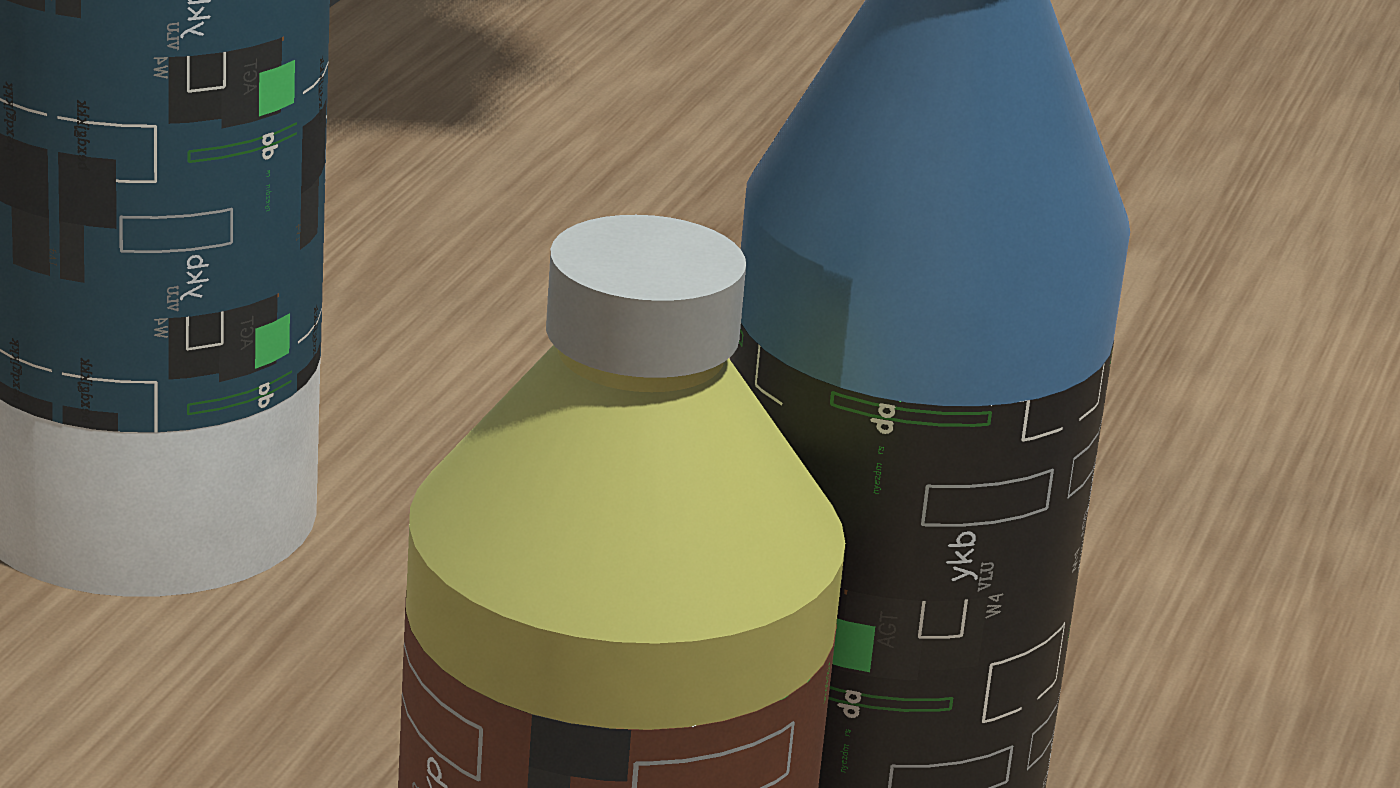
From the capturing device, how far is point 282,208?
67.0 cm

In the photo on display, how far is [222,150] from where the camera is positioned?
0.652 m

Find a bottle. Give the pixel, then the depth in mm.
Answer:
[623,549], 492 mm

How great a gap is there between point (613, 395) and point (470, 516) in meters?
0.030

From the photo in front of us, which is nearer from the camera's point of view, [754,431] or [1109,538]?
[754,431]

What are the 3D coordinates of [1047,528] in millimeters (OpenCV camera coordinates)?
(59, 23, 555)

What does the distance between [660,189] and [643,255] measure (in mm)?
402

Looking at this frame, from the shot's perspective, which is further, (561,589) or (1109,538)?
(1109,538)

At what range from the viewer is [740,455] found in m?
0.502

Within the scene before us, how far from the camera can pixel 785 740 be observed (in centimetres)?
51.4

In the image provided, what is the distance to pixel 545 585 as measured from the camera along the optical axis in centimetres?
49.3

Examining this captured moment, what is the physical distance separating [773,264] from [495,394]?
25.7 cm

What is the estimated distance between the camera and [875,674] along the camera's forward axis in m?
0.559

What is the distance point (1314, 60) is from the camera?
1.024m

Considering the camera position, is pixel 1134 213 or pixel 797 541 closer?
pixel 797 541

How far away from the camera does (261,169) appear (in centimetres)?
66.1

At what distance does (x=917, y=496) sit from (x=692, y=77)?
446 mm

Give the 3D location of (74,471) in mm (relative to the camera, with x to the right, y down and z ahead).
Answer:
(-131, 16, 682)
